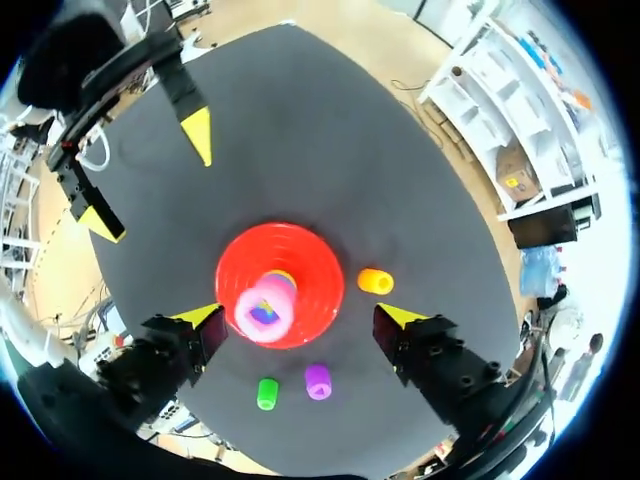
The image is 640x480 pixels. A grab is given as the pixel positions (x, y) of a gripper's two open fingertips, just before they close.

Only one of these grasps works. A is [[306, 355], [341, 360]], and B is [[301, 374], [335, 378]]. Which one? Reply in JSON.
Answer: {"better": "B", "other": "misses"}

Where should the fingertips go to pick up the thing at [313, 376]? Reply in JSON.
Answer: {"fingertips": [[299, 383], [336, 377]]}

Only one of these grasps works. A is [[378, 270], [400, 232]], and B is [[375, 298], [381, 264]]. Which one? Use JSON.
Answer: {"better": "B", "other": "finger_hits_object"}

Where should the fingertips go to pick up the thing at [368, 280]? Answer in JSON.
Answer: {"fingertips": [[367, 299], [378, 262]]}

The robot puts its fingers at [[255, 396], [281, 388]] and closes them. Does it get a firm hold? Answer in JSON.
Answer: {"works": true}

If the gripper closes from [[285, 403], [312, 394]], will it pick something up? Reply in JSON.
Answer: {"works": false, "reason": "misses"}

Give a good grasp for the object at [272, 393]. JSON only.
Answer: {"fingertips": [[251, 388], [284, 395]]}

